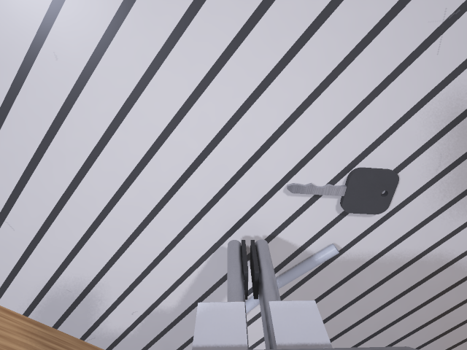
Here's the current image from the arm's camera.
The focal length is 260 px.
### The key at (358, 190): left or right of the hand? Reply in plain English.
Relative to the end effector, the key at (358, 190) falls on the right.

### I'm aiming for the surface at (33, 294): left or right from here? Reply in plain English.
Relative to the gripper, the surface at (33, 294) is on the left.

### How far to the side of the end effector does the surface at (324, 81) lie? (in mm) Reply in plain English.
Relative to the jaws, the side-to-side position of the surface at (324, 81) is 34 mm to the right.

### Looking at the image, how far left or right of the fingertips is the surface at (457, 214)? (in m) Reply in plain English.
The lateral offset of the surface at (457, 214) from the gripper fingertips is 0.125 m to the right.

